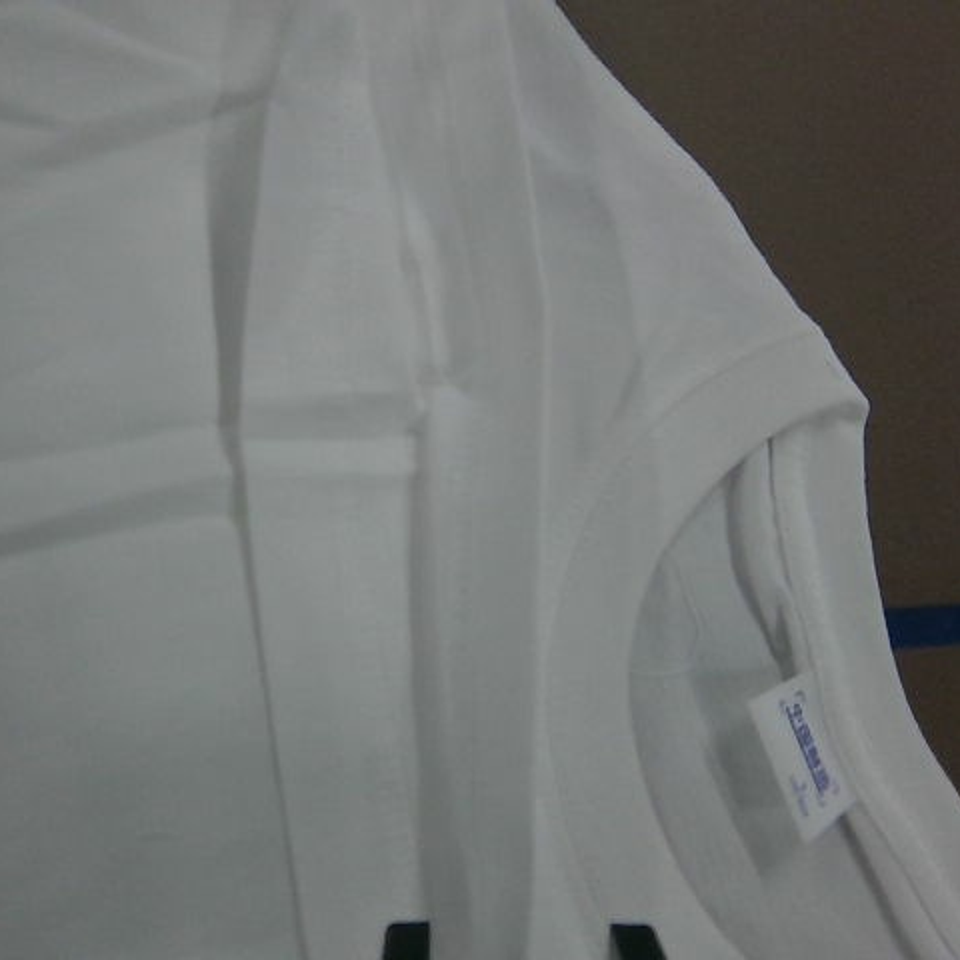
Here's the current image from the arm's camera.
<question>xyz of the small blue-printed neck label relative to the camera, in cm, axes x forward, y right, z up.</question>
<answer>(20.6, 7.7, -5.2)</answer>
